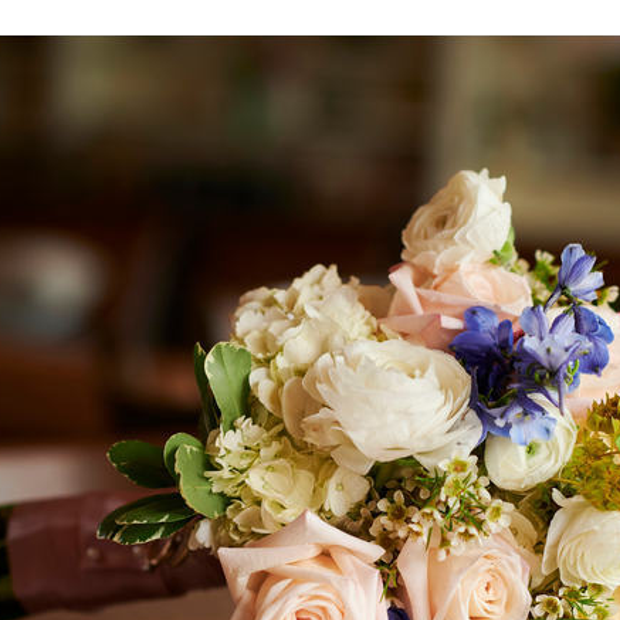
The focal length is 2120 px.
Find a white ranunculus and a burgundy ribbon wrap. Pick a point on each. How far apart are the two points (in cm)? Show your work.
White ranunculus: pixel (385, 405), depth ≈ 74.9 cm
Burgundy ribbon wrap: pixel (92, 561), depth ≈ 88.5 cm
Gap across the image ≈ 13.7 cm
Depth gap = 88.5 - 74.9 = 13.6 cm
Total distance = √(gap across the image² + depth gap²) = √(13.7² + 13.6²) = 19.3 cm
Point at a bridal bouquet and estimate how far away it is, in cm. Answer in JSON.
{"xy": [413, 497], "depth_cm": 78.7}
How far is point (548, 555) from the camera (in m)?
0.789
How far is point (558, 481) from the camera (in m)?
0.796
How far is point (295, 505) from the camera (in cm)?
78.2
